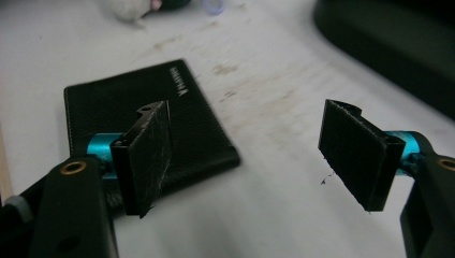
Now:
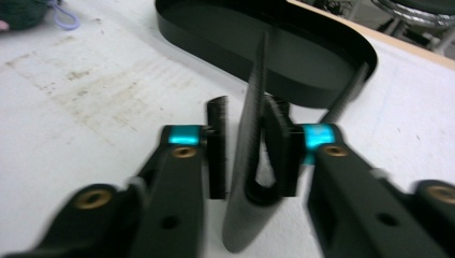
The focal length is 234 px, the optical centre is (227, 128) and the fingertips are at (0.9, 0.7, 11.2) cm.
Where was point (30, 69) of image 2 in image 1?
[176, 55]
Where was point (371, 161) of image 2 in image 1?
out of view
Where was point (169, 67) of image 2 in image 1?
[332, 76]
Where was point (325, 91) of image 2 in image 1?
out of view
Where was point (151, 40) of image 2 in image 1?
[306, 37]
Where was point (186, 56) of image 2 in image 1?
[353, 64]
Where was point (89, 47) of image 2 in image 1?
[235, 38]
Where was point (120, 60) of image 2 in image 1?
[271, 59]
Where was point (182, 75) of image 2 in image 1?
[352, 91]
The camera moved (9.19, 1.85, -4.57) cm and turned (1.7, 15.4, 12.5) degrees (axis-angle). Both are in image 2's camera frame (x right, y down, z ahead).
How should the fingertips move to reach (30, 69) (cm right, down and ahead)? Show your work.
Same point in image 1: (176, 55)
Lens distortion: small
Corrected for the turn = (176, 55) rotated by (-1.7, -15.4, -12.5) degrees = (89, 76)
Disparity in x = 89 - 30 = 59 px
Pixels from centre = 89 - 227 = -138 px
Depth = (focal length * move right - pixels from centre * move ahead) / disparity = (234 * 9.19 - (-138) * (-4.57)) / 59 = (2150.46 - 630.66) / 59 = 1519.8 / 59 = 25.8 cm
Right of the camera: about -21.9 cm
Down from the camera: about -6.6 cm
From the fingertips = (right, down, depth) - fingertips = (-21.9, -6.6, 25.8) - (0.9, 0.7, 11.2) = (-22.8, -7.3, 14.6) cm
Would closing now pinch that exact spot? no
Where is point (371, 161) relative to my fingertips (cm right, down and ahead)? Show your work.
Same point in image 1: out of view, so can't triangulate
Depth: about 21.4 cm
Right of the camera = (x - centre x) * depth / focal length = (371 - 227) * 21.4 / 234 = 13.2 cm
Down from the camera = (y - centre y) * depth / focal length = (161 - 128) * 21.4 / 234 = 3.0 cm
From the fingertips = (right, down, depth) - fingertips = (13.2, 3.0, 21.4) - (0.9, 0.7, 11.2) = (12.3, 2.3, 10.2) cm
Would closing now pinch that exact spot? no
